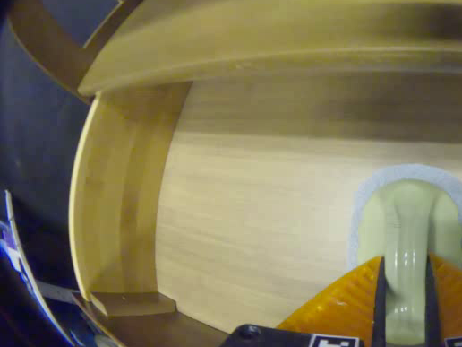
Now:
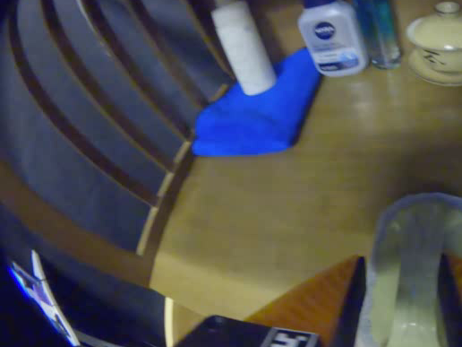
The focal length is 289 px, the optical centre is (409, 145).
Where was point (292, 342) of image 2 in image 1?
on the gripper
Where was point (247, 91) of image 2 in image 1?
out of view
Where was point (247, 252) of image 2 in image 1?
out of view
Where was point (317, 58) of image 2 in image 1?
out of view
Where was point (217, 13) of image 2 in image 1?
out of view
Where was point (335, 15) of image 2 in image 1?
out of view
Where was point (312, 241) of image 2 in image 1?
out of view
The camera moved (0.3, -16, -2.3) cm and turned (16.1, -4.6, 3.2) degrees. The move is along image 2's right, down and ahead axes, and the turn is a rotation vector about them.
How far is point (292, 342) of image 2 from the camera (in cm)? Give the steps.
Match in image 1: it moves with the camera, so can't triangulate
Estimated depth: about 5.7 cm
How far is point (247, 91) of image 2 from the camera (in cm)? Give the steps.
Match in image 1: out of view, so can't triangulate
Estimated depth: about 29.4 cm
